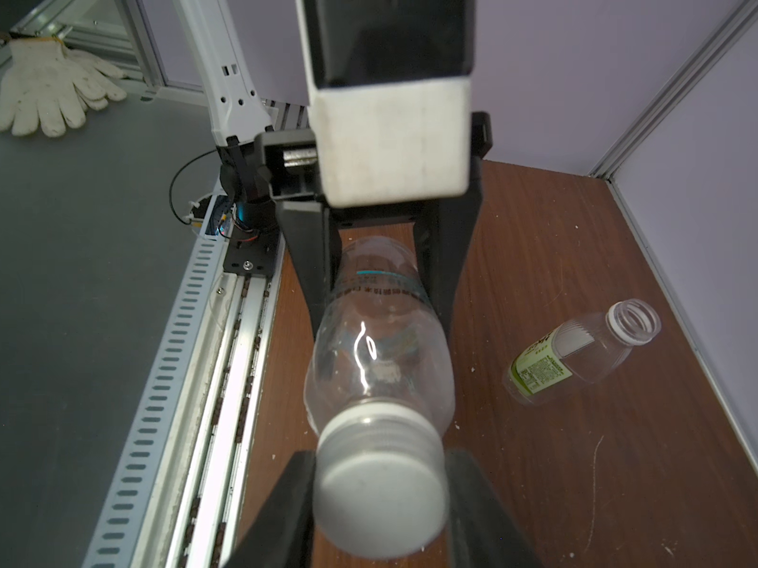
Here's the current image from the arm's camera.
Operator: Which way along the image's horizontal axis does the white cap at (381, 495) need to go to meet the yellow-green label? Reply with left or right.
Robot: right
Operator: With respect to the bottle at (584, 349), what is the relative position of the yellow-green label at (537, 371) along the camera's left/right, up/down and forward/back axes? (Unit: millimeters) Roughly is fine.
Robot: 24 mm to the left; 33 mm down; 48 mm forward
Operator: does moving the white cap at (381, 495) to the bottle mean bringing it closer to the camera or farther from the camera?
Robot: farther
